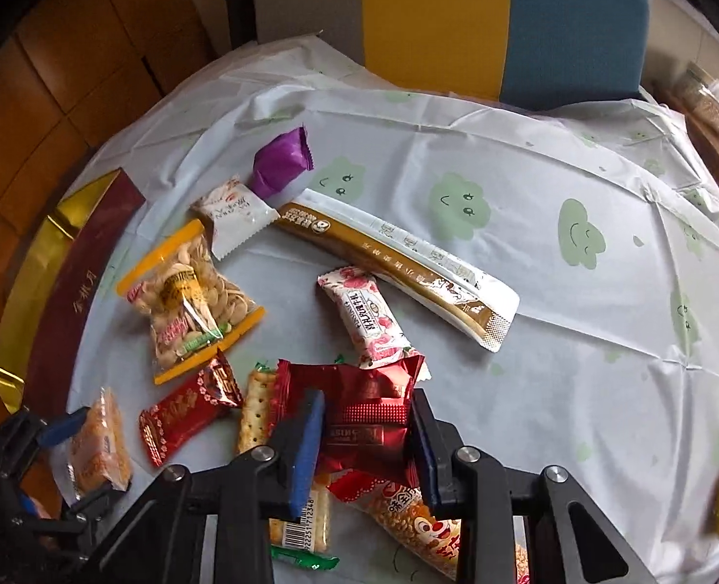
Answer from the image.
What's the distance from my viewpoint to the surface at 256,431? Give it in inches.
5.0 inches
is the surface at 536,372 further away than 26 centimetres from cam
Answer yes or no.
no
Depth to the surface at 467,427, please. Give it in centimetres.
13.3 centimetres
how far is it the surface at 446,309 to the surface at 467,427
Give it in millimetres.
64 millimetres
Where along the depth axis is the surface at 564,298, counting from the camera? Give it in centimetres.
15.9 centimetres
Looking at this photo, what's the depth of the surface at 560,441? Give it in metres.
0.121 metres
